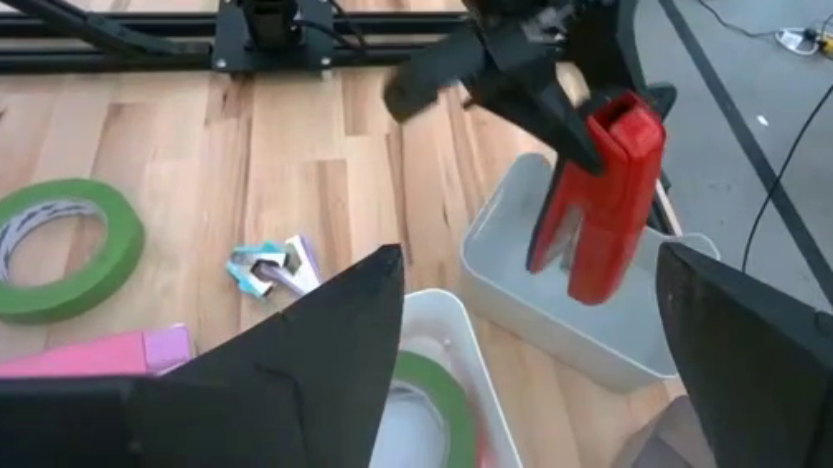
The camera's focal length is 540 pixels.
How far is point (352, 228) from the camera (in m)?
0.50
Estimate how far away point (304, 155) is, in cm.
53.8
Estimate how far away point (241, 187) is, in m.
0.51
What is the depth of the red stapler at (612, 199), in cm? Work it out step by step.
Physical size ≈ 5.8 cm
Edge pixels: (552, 178), (649, 212)
Size in the image = √((649 - 552)² + (212 - 178)²) = 103 px
Distance from the camera = focal length · physical size / size in the image = 540 · 5.8 / 103 = 30.4 cm
